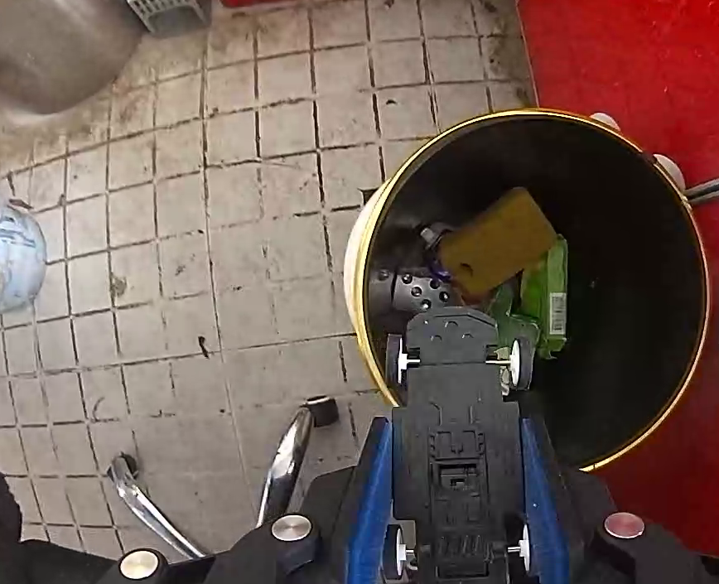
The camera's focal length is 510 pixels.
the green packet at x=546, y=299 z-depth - 18.0 inches
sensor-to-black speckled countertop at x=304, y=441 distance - not in this picture
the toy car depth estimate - 4.5 inches
